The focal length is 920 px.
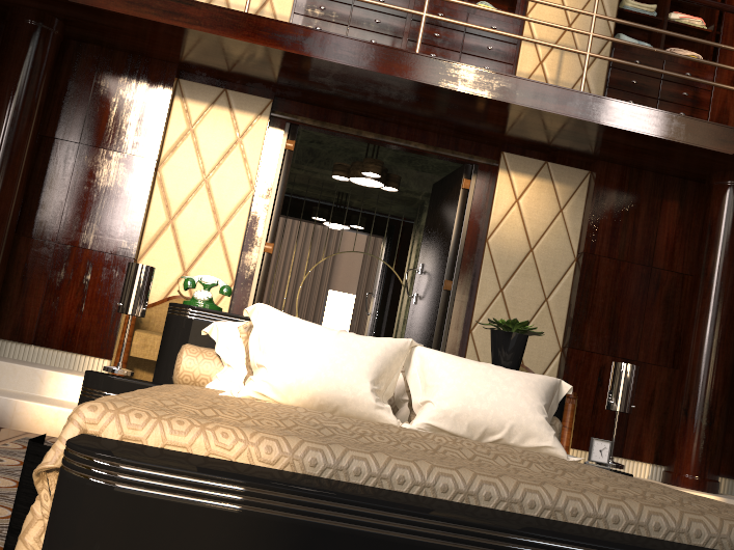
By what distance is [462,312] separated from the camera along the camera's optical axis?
590 cm

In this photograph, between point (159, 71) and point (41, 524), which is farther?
point (159, 71)

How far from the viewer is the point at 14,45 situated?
509 cm

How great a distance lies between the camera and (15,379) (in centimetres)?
466

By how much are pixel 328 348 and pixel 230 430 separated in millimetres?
1220

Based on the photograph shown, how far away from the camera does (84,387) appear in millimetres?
3087

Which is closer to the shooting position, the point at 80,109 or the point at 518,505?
the point at 518,505

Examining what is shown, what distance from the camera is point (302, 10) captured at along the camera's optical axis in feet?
19.3

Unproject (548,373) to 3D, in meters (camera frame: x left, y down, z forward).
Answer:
(-1.14, 0.62, 5.81)

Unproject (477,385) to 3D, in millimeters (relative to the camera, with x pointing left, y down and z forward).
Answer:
(-325, 327, 2727)

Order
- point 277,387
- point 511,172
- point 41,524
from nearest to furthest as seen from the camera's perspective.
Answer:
1. point 41,524
2. point 277,387
3. point 511,172

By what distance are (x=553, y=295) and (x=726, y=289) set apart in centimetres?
102

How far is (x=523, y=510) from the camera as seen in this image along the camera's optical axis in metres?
1.51

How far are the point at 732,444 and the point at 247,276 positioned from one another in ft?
10.6

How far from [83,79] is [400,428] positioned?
385cm

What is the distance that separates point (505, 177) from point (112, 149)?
8.01ft

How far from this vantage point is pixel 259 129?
18.7ft

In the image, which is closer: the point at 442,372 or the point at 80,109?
the point at 442,372

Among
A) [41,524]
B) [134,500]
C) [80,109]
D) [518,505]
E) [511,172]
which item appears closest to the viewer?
[134,500]

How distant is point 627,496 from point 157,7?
4096 millimetres

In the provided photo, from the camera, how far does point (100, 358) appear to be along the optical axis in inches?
212

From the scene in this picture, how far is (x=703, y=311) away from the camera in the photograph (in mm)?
5546

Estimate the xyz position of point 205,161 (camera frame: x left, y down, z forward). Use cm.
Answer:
(99, -70, 564)
